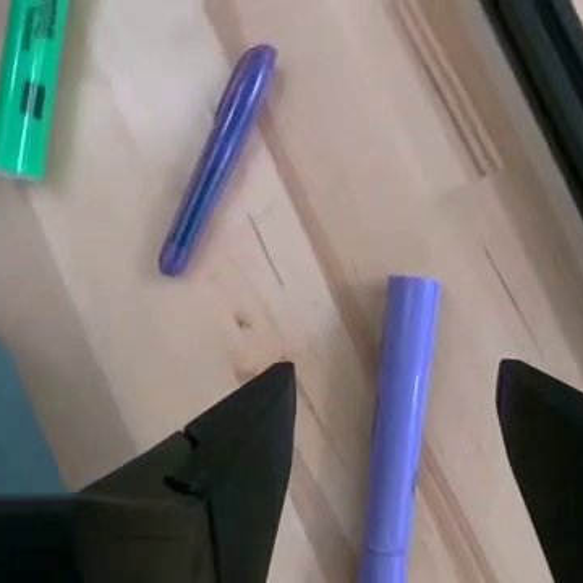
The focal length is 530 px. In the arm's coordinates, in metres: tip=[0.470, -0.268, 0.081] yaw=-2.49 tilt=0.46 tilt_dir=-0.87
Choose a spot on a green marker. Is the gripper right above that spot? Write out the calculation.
Green marker: pixel (26, 86)
Spot straight below the gripper: (391, 367)
Offset right in the image ≈ -0.124 m
Offset up in the image ≈ 0.095 m
Image right, in the arm's axes = (cos(yaw), sin(yaw)) = (cos(-2.49), sin(-2.49)) = (-0.795, -0.606)
Image up, in the arm's axes = (-sin(yaw), cos(yaw)) = (0.606, -0.795)
Move = offset right * image right + offset up * image up = -0.124 * (-0.795, -0.606) + 0.095 * (0.606, -0.795) = (0.156, 0.000) m
Target = tip + move = (0.470, -0.268) + (0.156, 0.000) = (0.626, -0.268) m
Distance to move = sqrt(0.156^2 + 0.000^2) = 0.156 m
Lined up (within 0.02 m)? 0.156 >= 0.02, so no
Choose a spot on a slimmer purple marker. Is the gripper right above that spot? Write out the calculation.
Slimmer purple marker: pixel (217, 159)
Spot straight below the gripper: (391, 367)
Offset right in the image ≈ -0.060 m
Offset up in the image ≈ 0.072 m
Image right, in the arm's axes = (cos(yaw), sin(yaw)) = (cos(-2.49), sin(-2.49)) = (-0.795, -0.606)
Image up, in the arm's axes = (-sin(yaw), cos(yaw)) = (0.606, -0.795)
Move = offset right * image right + offset up * image up = -0.060 * (-0.795, -0.606) + 0.072 * (0.606, -0.795) = (0.091, -0.021) m
Target = tip + move = (0.470, -0.268) + (0.091, -0.021) = (0.561, -0.289) m
Distance to move = sqrt(0.091^2 + (-0.021)^2) = 0.093 m
Lined up (within 0.02 m)? 0.093 >= 0.02, so no
